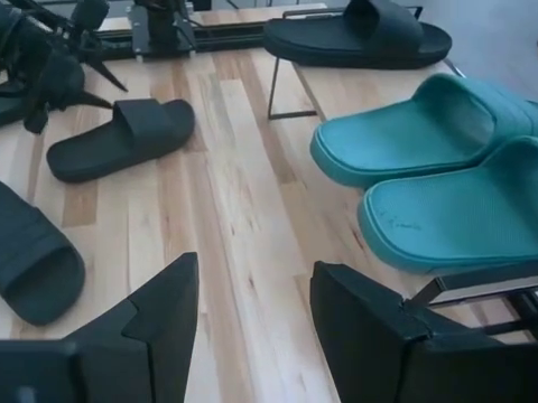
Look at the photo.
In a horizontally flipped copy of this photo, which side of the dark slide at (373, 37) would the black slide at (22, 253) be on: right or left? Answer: right
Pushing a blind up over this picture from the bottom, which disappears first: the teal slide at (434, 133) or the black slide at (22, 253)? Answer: the black slide
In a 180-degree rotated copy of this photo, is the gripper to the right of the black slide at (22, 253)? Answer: no
